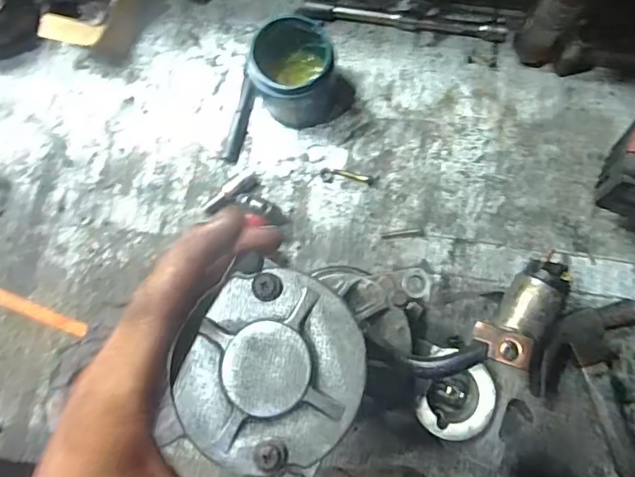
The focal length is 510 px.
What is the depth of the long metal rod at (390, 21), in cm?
63.9
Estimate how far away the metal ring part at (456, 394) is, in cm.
33.3
